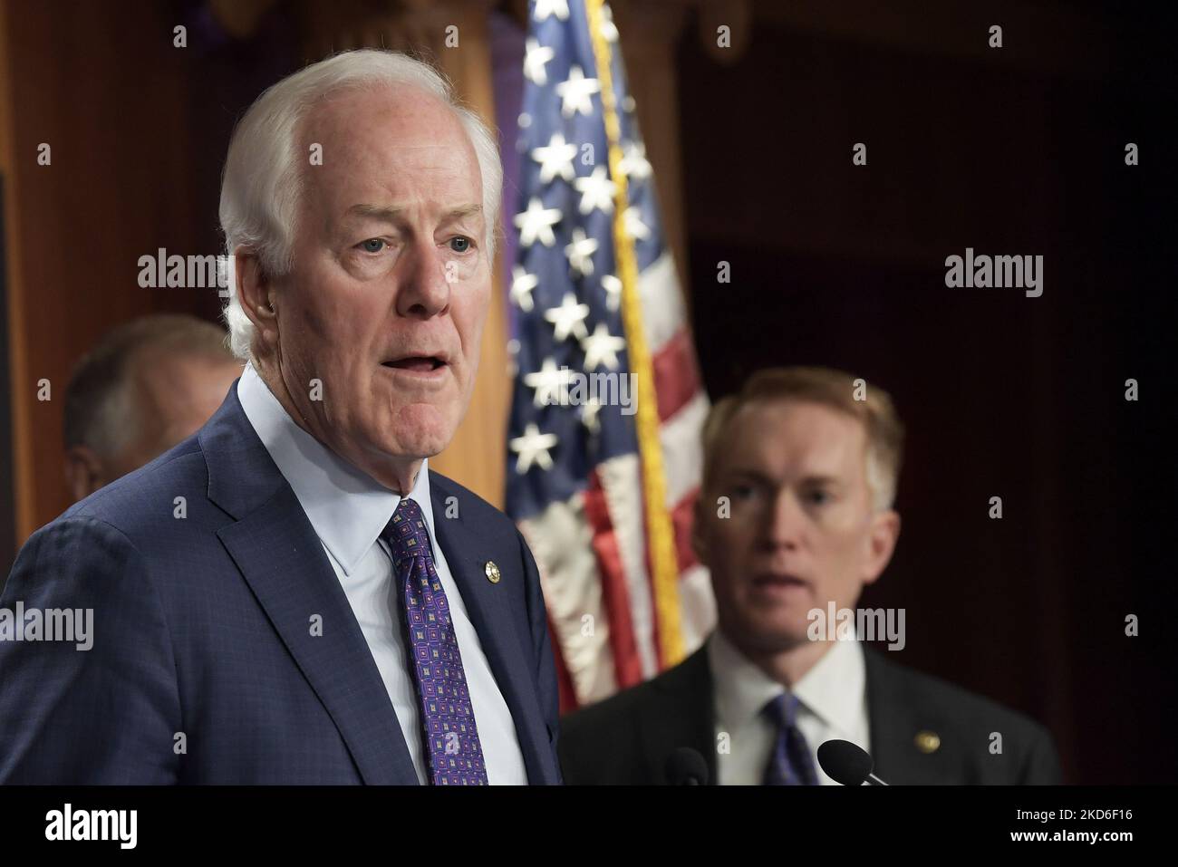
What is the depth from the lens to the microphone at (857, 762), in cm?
202.3
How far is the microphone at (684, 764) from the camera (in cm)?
216.0
